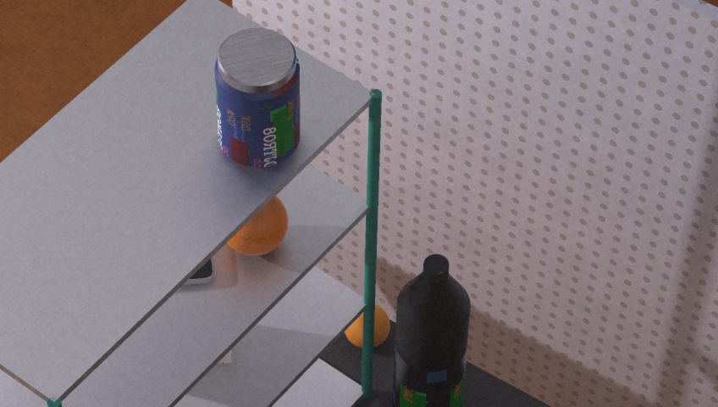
### What's the camera depth reading for the jar at (257, 97)? (in feet)
7.8 feet

### From the viewpoint of this shot, is point (353, 285) under 6 feet away? (Y/N)
N

### The bottle at (431, 338) is how far from the camera? (in feet)
9.1 feet

